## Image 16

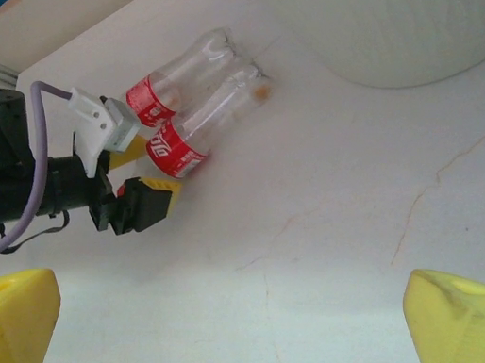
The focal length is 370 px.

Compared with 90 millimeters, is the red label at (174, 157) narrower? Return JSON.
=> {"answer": true}
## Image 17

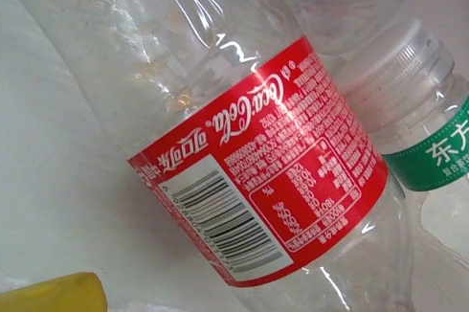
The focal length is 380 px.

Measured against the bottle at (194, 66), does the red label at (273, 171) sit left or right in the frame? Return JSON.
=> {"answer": "right"}
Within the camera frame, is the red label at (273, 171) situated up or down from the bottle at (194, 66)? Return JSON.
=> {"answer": "down"}
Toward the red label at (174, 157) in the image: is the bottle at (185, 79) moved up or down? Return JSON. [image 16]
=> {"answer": "down"}
